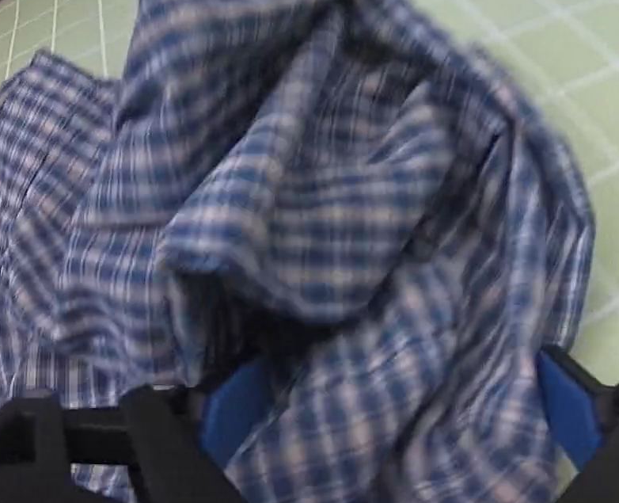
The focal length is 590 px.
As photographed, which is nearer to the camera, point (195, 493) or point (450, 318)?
point (195, 493)

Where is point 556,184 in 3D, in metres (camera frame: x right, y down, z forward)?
(0.070, -0.019, 0.158)

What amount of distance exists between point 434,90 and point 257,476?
0.121 meters

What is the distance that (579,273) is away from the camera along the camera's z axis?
15.1cm

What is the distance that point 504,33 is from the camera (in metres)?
0.248

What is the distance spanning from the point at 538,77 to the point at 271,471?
18.8 centimetres

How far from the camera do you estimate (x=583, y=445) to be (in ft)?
0.319

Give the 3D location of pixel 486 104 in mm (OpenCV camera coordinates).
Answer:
(52, -43, 167)

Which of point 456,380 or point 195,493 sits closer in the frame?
point 195,493

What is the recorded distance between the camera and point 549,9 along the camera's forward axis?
25.1cm

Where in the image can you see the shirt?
[93, 233]

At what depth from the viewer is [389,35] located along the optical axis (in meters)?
0.176

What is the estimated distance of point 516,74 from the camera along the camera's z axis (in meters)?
0.232

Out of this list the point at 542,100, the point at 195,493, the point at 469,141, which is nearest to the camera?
the point at 195,493

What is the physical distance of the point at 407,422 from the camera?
13.9 centimetres

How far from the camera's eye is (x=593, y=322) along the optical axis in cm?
16.8

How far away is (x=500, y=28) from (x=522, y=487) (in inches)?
8.08

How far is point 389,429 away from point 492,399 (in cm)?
2.6
